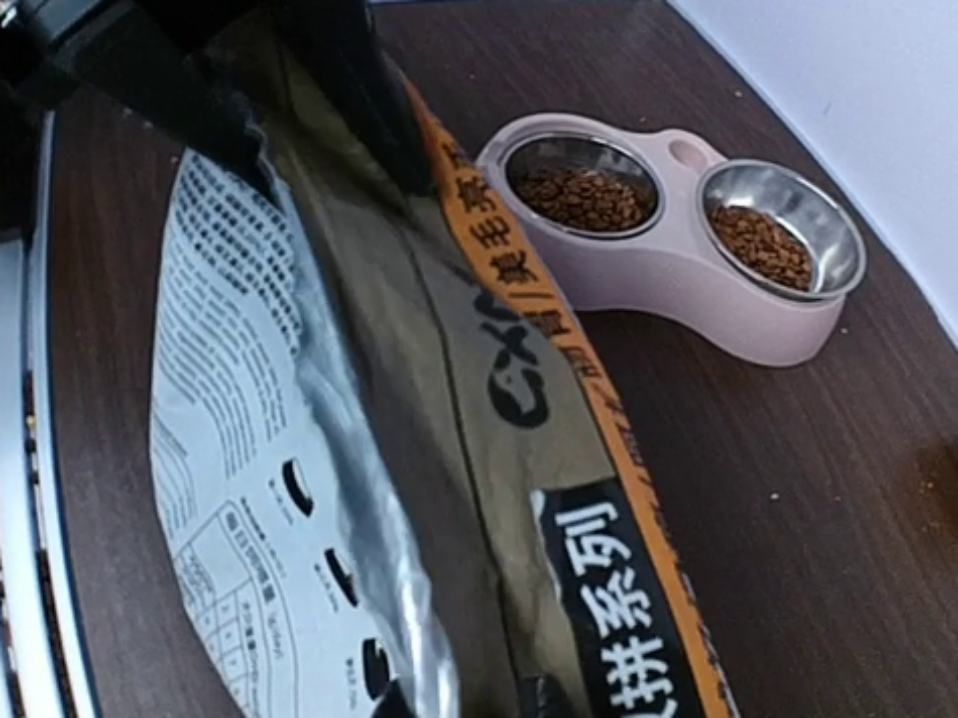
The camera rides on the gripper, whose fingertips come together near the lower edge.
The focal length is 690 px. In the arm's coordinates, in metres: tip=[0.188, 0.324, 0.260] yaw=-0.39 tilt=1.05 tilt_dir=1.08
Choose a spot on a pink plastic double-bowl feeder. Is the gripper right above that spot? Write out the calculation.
Pink plastic double-bowl feeder: at (666, 267)
Going straight down, the gripper lands at: (474, 703)
Offset right in the picture ≈ 0.168 m
Offset up in the picture ≈ 0.290 m
Picture right, in the arm's axes = (cos(yaw), sin(yaw)) = (cos(-0.39), sin(-0.39)) = (0.925, -0.380)
Picture up, in the arm's axes = (-sin(yaw), cos(yaw)) = (0.380, 0.925)
Move = offset right * picture right + offset up * picture up = 0.168 * (0.925, -0.380) + 0.290 * (0.380, 0.925) = (0.266, 0.204) m
Target = tip + move = (0.188, 0.324) + (0.266, 0.204) = (0.454, 0.528) m
Length of the move = sqrt(0.266^2 + 0.204^2) = 0.335 m
Lined up (within 0.02 m)? 0.335 >= 0.02, so no
